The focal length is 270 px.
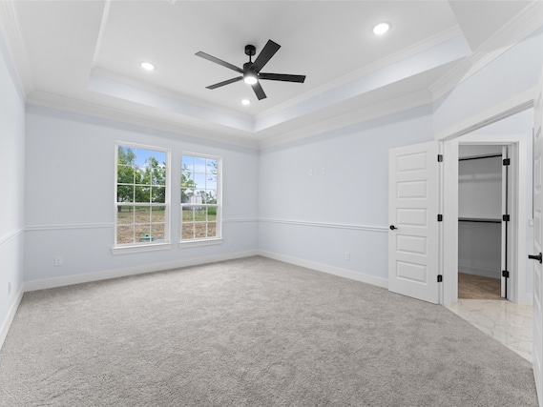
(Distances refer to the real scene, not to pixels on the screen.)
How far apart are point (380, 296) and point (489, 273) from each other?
8.45 ft

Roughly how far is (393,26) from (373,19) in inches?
9.9

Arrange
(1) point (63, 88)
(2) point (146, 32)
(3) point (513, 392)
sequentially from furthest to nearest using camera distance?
(1) point (63, 88) → (2) point (146, 32) → (3) point (513, 392)

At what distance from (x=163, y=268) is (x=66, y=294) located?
59.7 inches

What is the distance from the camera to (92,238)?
4299mm

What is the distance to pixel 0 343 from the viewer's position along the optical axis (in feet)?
7.64

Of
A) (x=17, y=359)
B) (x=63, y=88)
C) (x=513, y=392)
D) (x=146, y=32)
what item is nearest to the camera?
(x=513, y=392)

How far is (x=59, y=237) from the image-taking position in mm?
4025

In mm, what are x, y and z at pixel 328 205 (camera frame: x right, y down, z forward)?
(1048, 36, 4846)

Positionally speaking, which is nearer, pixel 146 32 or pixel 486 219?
pixel 146 32

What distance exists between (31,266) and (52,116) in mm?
2118

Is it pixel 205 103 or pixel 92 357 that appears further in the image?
pixel 205 103

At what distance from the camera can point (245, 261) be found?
18.6ft

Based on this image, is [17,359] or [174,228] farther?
[174,228]

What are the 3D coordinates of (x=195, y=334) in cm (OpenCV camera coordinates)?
(-72, 123, 257)

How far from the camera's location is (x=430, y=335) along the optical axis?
247cm

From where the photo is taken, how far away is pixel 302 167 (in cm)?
536

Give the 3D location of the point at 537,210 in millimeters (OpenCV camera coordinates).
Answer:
(1939, 49, 1883)

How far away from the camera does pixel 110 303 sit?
11.0 ft

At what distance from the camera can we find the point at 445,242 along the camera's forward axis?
10.8ft

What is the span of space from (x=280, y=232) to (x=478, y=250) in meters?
3.74

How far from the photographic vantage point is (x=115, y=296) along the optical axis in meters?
3.59

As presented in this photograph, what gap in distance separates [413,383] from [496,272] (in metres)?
3.92
